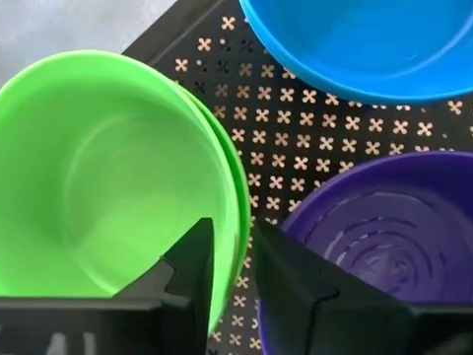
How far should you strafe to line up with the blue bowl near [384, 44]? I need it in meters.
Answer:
0.074 meters right
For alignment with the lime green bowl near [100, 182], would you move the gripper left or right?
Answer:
left
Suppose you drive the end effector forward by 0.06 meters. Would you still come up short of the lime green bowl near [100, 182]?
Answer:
no
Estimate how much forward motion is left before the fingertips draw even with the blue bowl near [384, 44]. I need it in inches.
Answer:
approx. 2.7 inches
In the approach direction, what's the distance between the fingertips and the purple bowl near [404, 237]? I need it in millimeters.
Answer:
approx. 46 millimeters
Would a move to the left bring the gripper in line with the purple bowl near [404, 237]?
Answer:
no
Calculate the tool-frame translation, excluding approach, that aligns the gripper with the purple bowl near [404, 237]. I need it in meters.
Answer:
0.089 meters right and 0.027 meters down
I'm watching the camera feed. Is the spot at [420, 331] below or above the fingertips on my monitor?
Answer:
below
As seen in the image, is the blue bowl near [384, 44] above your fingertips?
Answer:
yes
